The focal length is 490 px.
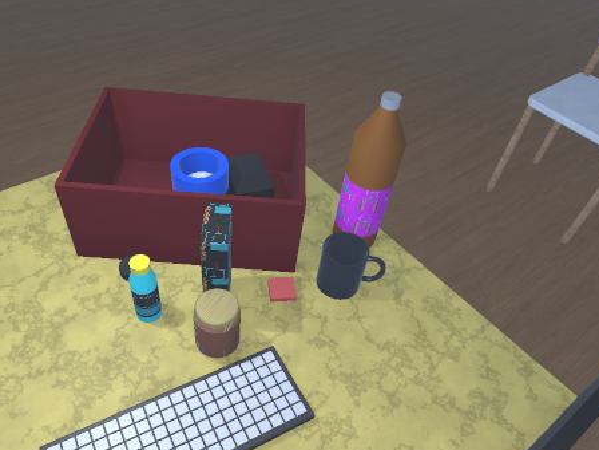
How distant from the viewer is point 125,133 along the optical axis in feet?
3.42

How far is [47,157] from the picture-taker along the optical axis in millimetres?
2117

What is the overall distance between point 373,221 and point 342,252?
3.21 inches

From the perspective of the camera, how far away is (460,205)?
2187 millimetres

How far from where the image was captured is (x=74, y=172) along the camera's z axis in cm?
81.8

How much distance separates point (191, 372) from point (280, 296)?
0.20 meters

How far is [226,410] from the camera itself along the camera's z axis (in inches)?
27.48

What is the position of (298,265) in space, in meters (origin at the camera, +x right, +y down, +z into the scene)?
(-0.002, 0.077, 0.929)

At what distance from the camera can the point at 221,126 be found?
3.387ft

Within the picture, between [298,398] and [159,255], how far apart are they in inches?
14.17

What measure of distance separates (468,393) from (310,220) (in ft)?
1.43

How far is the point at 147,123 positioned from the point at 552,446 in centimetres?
89.0

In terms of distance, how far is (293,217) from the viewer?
0.82 metres

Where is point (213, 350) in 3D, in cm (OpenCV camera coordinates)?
(-13.3, 19.3, 75.0)

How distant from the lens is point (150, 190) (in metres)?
0.78

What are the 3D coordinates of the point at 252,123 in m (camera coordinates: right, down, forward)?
(-0.099, -0.208, 1.028)

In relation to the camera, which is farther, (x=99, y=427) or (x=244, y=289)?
(x=244, y=289)

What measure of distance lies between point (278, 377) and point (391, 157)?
392 millimetres

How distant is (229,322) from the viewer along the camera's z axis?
714 millimetres
